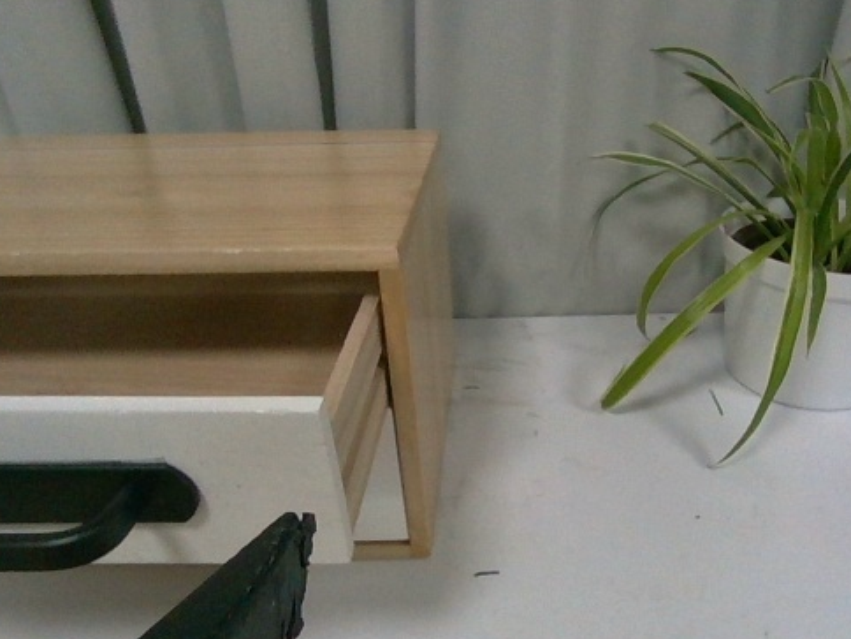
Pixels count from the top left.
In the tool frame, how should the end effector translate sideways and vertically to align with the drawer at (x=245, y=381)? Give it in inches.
6.0 inches left, 5.1 inches down.
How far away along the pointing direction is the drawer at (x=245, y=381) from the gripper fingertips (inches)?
9.7 inches.
